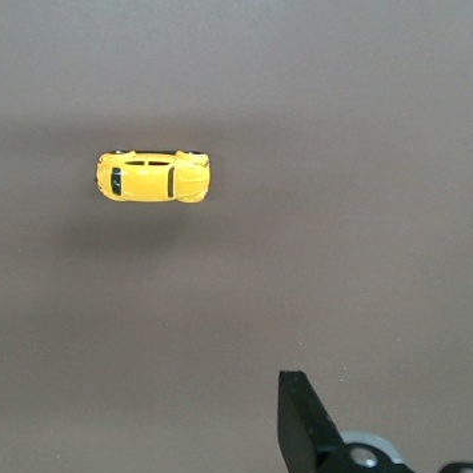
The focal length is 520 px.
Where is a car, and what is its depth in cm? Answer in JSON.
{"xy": [128, 175], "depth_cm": 46.4}
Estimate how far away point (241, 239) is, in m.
0.519
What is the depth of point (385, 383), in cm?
56.9
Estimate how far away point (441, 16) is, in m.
0.460
